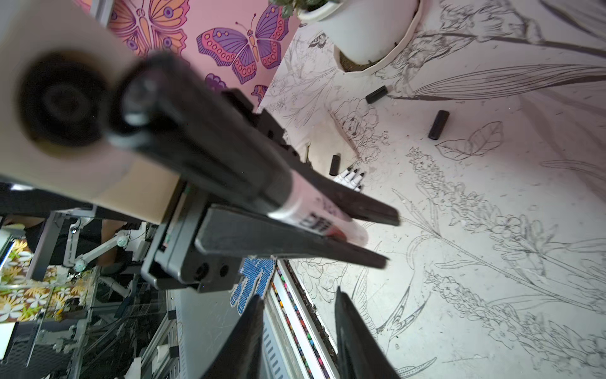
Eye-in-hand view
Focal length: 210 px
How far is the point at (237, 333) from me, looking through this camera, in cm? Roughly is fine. approximately 7 centimetres
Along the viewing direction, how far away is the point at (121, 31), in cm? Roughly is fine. approximately 50 centimetres
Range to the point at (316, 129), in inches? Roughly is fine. approximately 18 inches
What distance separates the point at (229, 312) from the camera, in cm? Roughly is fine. approximately 52 centimetres
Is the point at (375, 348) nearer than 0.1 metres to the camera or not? yes
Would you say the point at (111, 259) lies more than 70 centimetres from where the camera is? yes
